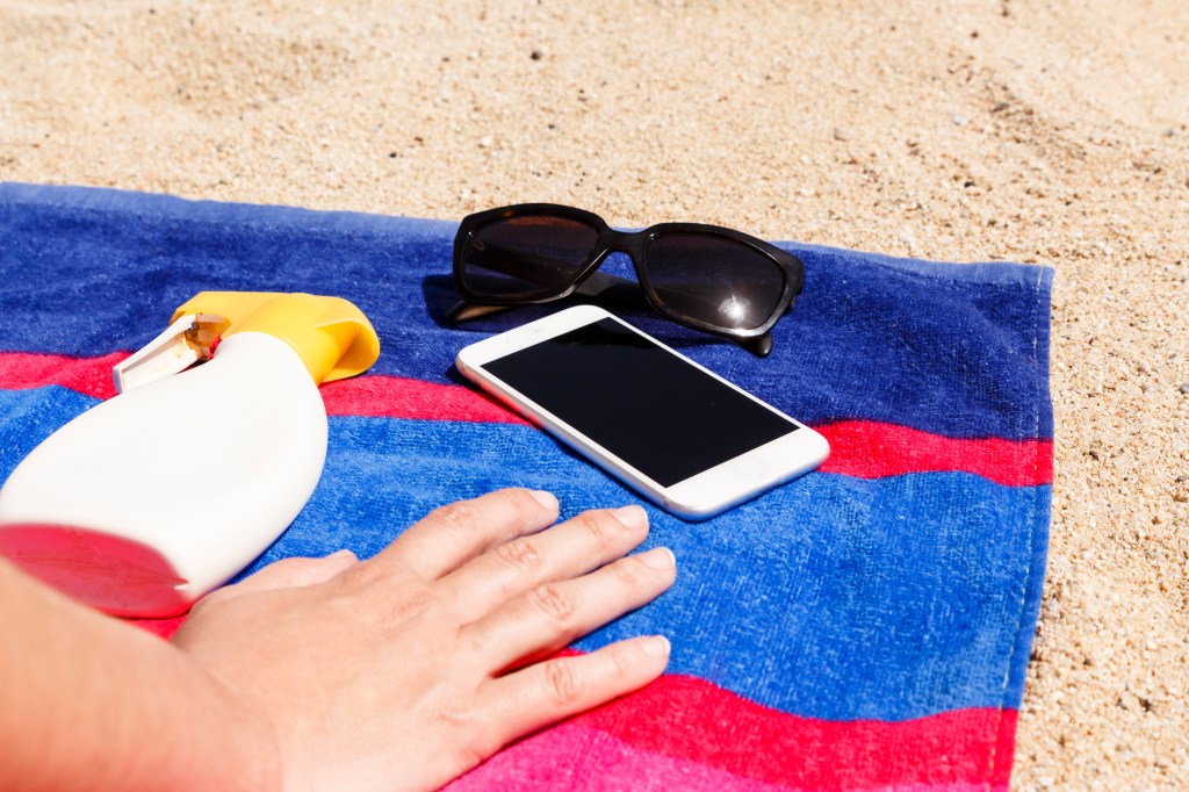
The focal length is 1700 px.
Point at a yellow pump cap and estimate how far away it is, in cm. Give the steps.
Pixel: (296, 325)
Edge pixels: (189, 299), (377, 351)
Size in pixels = sqrt((377 - 189)^2 + (351 - 299)^2) = 195 px
Physical size: about 7.1 cm
Distance from the camera = focal length * physical size / size in pixels = 1700 * 7.1 / 195 = 61.9 cm
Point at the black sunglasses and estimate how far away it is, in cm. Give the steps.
Pixel: (657, 256)
Edge pixels: (455, 249), (800, 289)
Size in pixels = sqrt((800 - 455)^2 + (289 - 249)^2) = 347 px
Physical size: about 13.8 cm
Distance from the camera = focal length * physical size / size in pixels = 1700 * 13.8 / 347 = 67.6 cm
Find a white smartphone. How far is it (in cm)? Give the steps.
Pixel: (645, 409)
Edge pixels: (481, 342), (801, 474)
Size in pixels = sqrt((801 - 481)^2 + (474 - 342)^2) = 346 px
Physical size: about 12.2 cm
Distance from the camera = focal length * physical size / size in pixels = 1700 * 12.2 / 346 = 59.9 cm
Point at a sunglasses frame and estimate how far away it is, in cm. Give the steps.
Pixel: (638, 260)
Edge pixels: (454, 239), (799, 292)
Size in pixels = sqrt((799 - 454)^2 + (292 - 239)^2) = 349 px
Physical size: about 13.8 cm
Distance from the camera = focal length * physical size / size in pixels = 1700 * 13.8 / 349 = 67.2 cm
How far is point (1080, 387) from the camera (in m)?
0.664
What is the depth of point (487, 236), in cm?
68.6
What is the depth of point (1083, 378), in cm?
67.0
